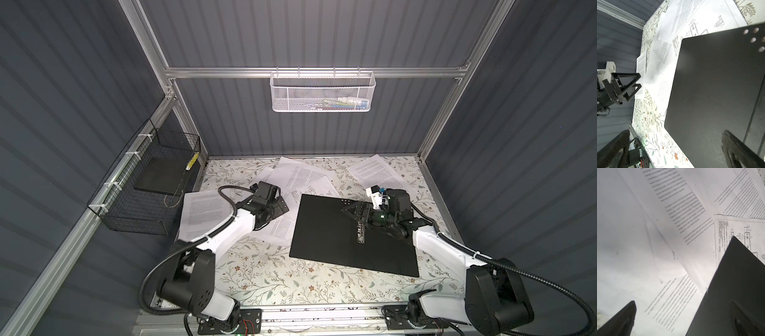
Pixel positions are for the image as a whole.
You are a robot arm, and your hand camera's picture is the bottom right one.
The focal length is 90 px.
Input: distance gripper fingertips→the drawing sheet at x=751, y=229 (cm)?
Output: 27.2 centimetres
